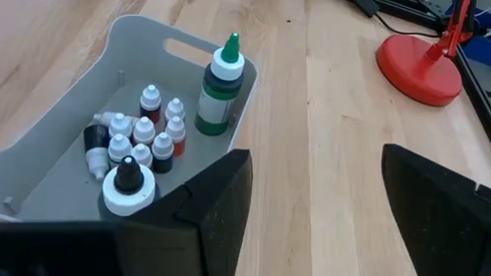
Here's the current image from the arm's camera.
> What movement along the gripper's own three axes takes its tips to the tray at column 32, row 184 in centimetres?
20.3 cm to the left, 8.6 cm down, 10.6 cm forward
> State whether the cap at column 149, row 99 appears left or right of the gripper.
left
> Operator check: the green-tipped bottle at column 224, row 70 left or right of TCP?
left
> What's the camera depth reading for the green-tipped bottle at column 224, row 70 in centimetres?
about 26.7 cm
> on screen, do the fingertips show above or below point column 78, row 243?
above
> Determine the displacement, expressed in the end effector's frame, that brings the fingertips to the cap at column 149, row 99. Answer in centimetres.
13.5 cm to the left, 4.3 cm down, 17.5 cm forward
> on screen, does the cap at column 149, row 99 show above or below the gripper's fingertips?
above
